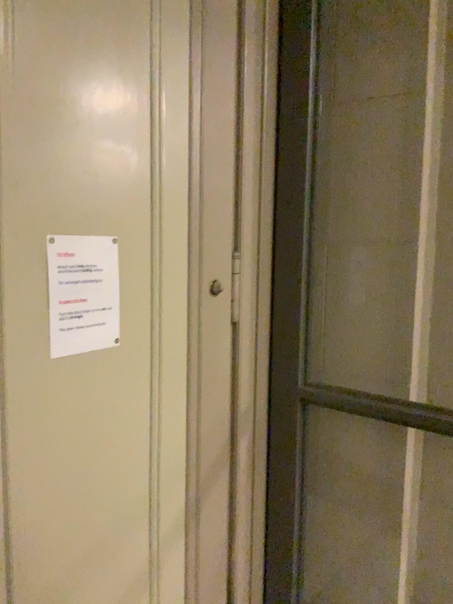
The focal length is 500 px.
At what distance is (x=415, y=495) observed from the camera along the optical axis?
1950 millimetres

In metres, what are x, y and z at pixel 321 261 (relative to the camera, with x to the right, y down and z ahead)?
(0.36, -0.12, 1.87)

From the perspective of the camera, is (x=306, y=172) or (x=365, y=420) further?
(x=365, y=420)

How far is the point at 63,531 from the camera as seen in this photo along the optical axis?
1.26 metres

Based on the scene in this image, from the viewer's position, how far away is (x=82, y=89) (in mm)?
1208

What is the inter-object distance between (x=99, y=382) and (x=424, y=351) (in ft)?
3.79

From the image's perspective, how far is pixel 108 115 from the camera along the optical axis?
4.17 feet

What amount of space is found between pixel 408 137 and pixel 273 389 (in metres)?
1.03

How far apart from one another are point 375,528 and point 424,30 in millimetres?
1816

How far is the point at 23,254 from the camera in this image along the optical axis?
112cm

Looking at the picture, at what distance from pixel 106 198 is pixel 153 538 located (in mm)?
1010

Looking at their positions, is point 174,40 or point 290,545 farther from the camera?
point 290,545

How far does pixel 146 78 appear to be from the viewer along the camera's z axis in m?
1.35

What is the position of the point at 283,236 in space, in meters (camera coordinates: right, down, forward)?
(0.21, -0.22, 1.82)

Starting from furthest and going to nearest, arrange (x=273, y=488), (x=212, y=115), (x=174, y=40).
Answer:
1. (x=273, y=488)
2. (x=212, y=115)
3. (x=174, y=40)

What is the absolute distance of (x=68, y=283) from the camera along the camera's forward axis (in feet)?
4.01

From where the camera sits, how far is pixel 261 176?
179cm

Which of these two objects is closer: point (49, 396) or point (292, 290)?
point (49, 396)

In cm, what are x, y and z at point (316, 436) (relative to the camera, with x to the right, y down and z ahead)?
(37, 57, 202)

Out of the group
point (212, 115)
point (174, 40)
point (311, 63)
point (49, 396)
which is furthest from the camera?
point (311, 63)

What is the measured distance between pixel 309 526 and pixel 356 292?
0.98m

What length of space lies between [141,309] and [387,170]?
1029 mm

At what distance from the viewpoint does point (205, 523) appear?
5.55ft
